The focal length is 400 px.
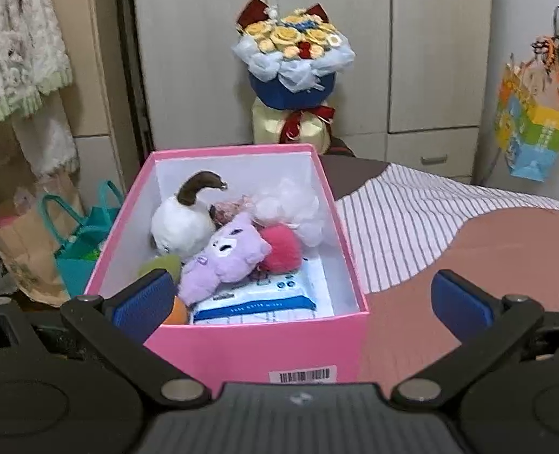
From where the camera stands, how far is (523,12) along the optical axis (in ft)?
2.850

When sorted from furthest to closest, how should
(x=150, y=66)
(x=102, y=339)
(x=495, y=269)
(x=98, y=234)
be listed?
(x=98, y=234) → (x=150, y=66) → (x=495, y=269) → (x=102, y=339)

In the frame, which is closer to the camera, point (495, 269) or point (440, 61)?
point (495, 269)

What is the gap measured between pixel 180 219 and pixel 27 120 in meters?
0.932

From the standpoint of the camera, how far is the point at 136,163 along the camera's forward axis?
136.5 cm

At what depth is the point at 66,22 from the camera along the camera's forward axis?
38.61 inches

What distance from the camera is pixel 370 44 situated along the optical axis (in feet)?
3.379

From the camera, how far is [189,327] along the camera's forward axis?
25.3 centimetres

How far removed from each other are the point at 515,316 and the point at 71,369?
0.094 meters

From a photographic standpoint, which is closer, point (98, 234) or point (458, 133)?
point (98, 234)

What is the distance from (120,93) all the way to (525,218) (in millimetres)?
1207

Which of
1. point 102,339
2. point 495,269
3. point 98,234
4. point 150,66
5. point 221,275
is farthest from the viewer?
point 98,234

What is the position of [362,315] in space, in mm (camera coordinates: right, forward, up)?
(53, 256, -58)

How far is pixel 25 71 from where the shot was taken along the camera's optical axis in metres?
0.876

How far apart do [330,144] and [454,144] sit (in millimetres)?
519

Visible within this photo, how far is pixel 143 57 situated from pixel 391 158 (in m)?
0.813

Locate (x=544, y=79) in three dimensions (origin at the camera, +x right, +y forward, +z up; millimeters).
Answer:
(635, 769, 336)

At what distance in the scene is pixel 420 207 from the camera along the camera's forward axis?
561 mm

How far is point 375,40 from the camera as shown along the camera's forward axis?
3.359 feet

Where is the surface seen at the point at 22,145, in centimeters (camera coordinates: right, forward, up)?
(-80.0, 105.3, 22.6)

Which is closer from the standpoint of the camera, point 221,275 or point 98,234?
point 221,275

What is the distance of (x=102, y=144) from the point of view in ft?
4.012

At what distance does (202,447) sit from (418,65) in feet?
3.987
